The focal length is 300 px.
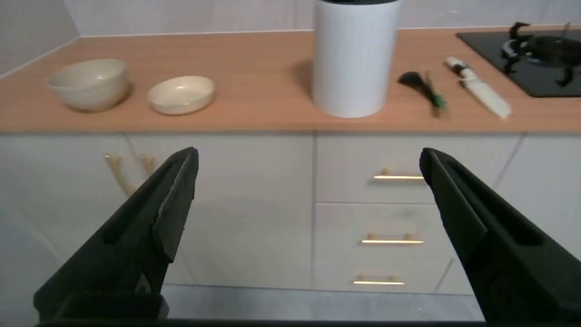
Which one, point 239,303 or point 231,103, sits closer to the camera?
point 231,103

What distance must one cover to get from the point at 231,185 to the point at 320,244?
0.285 metres

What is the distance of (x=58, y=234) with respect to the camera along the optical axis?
0.825 m

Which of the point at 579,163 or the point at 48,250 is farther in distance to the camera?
the point at 48,250

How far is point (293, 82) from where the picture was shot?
2.087 feet

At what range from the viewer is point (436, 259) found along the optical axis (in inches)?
30.68

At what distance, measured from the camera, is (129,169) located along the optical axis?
0.631 m

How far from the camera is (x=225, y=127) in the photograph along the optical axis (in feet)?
1.733

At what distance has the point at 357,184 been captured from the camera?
2.011 ft

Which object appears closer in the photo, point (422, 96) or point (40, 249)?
point (422, 96)

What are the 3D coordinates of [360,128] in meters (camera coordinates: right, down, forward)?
(0.124, -0.058, 0.510)

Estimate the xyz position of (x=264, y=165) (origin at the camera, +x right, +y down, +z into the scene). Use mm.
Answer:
(-48, 6, 592)

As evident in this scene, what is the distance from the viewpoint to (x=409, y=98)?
55.9cm

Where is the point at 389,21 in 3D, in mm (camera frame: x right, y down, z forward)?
(148, -206, 431)

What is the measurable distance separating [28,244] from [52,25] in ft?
2.016

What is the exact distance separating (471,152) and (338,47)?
0.317 metres

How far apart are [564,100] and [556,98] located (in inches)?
0.47

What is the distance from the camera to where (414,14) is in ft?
2.853

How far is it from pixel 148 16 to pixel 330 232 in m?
0.865

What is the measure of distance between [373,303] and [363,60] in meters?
0.794

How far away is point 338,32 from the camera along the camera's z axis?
43.5 cm
